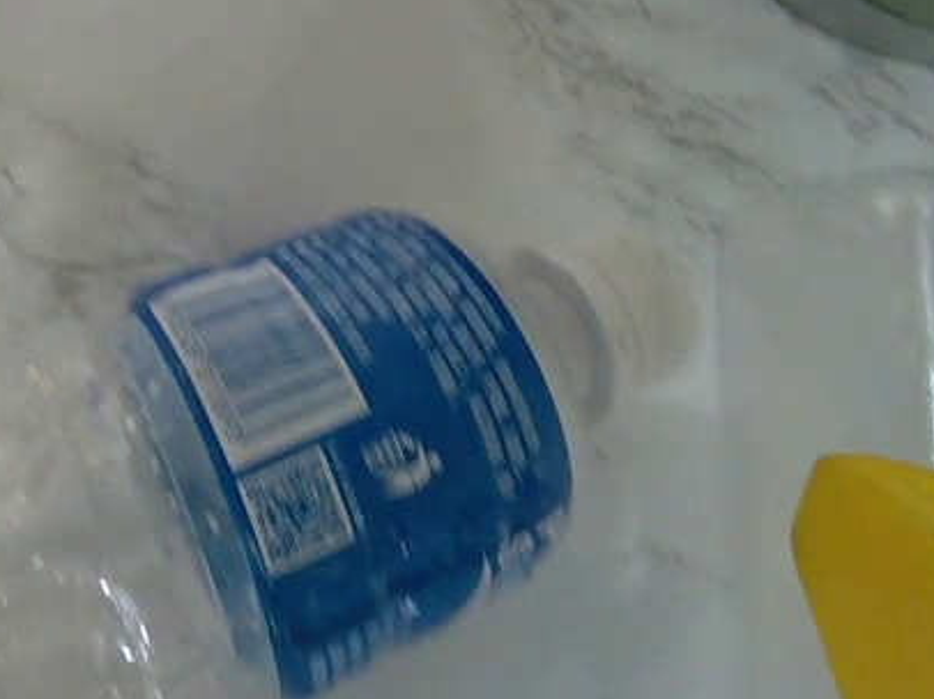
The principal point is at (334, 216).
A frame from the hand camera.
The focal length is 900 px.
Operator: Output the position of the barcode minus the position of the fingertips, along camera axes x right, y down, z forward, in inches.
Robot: [-0.4, -0.5, 0.9]
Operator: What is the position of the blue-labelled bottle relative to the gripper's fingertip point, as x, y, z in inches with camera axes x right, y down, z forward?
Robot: [0.0, 0.0, 0.6]
